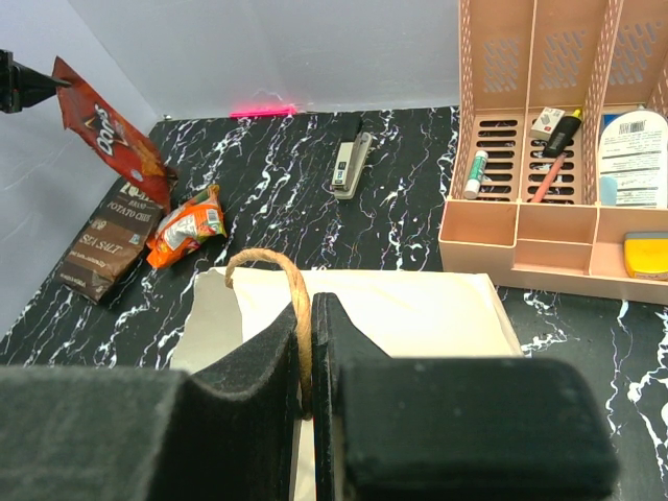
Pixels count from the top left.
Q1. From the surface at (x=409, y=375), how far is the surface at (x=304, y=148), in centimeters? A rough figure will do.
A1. 78

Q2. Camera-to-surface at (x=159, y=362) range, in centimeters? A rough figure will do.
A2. 60

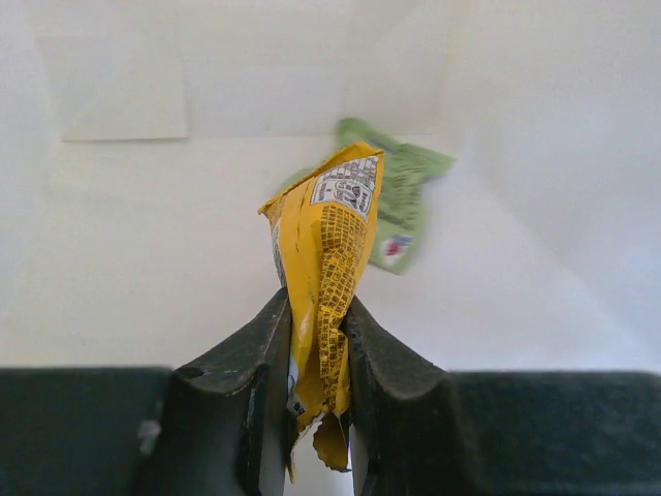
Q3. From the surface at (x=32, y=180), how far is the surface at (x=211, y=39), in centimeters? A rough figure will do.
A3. 17

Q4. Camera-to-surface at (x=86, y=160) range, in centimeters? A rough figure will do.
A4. 24

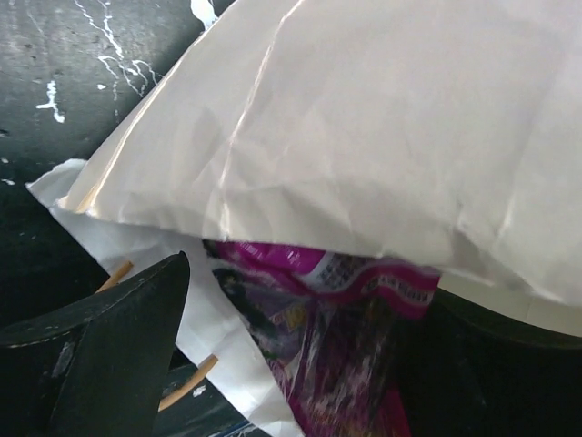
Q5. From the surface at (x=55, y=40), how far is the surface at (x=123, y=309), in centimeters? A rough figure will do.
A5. 11

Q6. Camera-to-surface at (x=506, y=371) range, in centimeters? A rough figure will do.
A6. 6

